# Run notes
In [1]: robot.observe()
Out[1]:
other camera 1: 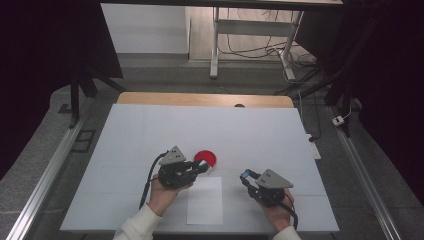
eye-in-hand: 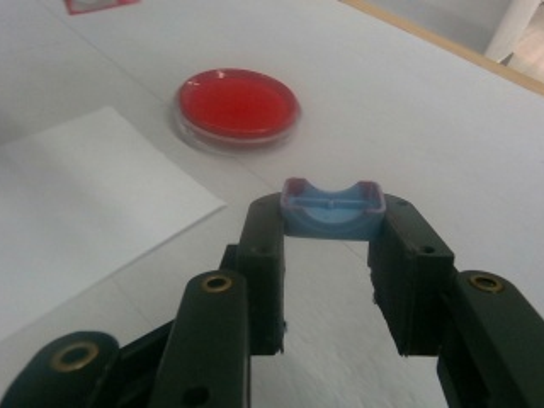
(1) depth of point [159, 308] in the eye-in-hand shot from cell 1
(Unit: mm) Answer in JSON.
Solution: {"answer_mm": 150}
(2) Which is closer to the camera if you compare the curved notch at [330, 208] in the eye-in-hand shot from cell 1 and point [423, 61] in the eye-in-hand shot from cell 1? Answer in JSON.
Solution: {"answer": "curved notch at [330, 208] in the eye-in-hand shot from cell 1"}
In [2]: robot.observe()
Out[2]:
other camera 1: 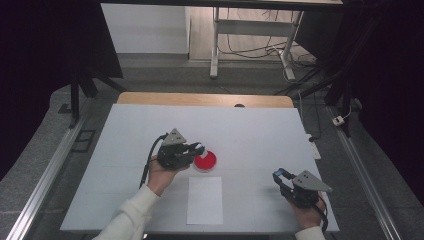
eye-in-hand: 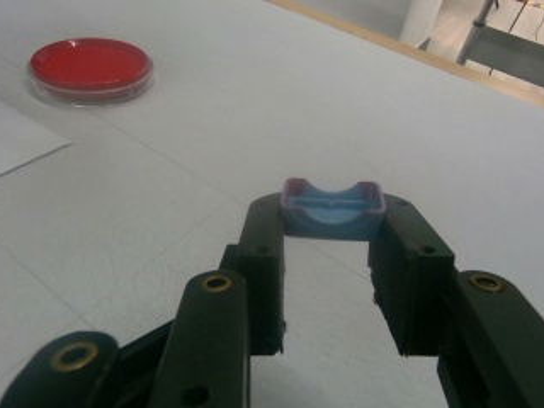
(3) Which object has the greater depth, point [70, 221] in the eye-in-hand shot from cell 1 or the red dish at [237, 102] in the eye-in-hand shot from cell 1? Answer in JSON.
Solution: {"answer": "red dish at [237, 102] in the eye-in-hand shot from cell 1"}
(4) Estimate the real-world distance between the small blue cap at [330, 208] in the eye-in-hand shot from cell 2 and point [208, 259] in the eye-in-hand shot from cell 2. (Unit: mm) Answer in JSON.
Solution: {"answer_mm": 105}
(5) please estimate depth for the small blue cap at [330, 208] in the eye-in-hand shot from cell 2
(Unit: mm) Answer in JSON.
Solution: {"answer_mm": 83}
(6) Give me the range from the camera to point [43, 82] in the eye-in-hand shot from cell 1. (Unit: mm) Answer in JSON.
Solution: {"answer_mm": 247}
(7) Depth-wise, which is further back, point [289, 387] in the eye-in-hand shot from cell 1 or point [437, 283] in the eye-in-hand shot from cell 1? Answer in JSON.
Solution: {"answer": "point [289, 387] in the eye-in-hand shot from cell 1"}
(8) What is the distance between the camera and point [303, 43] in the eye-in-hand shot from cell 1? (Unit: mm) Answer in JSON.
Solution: {"answer_mm": 344}
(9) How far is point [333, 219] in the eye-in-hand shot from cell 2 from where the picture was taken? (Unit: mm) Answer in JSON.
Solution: {"answer_mm": 80}
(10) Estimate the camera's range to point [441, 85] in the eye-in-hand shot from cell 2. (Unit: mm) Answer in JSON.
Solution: {"answer_mm": 346}
